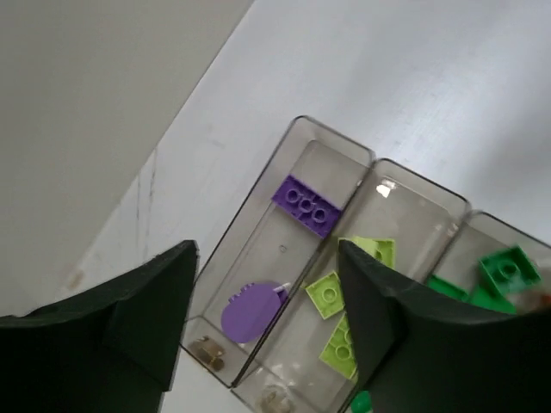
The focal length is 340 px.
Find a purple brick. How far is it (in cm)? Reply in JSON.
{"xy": [295, 197], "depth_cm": 31.7}
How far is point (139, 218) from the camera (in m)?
0.383
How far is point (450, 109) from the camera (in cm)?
30.9
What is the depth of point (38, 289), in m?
0.373
